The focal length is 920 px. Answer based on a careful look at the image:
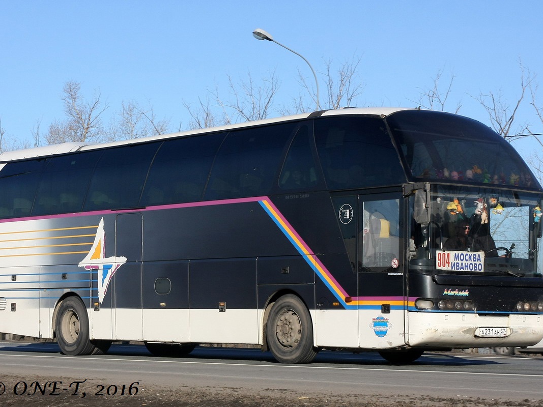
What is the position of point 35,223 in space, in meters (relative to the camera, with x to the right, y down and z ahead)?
(-5.35, 0.46, 20.86)

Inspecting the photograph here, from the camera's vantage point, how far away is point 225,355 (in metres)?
19.5

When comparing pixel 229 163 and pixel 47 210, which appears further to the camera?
pixel 47 210

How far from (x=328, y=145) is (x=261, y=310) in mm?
3228

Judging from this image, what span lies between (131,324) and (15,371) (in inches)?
159

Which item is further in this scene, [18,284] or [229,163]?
[18,284]

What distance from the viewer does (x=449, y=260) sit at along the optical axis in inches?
556

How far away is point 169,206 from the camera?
18205 mm

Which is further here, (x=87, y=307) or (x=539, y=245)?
(x=87, y=307)

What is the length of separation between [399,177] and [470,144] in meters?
1.74

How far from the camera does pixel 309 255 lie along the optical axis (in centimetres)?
1559

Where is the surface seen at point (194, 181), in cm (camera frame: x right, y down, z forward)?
(-149, -42, 1783)

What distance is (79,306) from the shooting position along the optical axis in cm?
2010

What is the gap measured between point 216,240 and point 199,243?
18.4 inches

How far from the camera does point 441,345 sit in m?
14.2

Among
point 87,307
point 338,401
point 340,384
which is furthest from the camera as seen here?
point 87,307

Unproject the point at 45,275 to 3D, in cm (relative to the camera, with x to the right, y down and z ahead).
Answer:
(-509, 162, 2071)

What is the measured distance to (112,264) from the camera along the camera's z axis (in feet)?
63.3

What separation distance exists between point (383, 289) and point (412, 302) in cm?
58

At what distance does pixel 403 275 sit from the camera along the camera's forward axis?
14.1 metres

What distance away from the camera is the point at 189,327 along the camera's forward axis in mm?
17798

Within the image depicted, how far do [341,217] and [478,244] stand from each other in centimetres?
223

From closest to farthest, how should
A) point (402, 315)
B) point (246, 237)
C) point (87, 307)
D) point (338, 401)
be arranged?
1. point (338, 401)
2. point (402, 315)
3. point (246, 237)
4. point (87, 307)
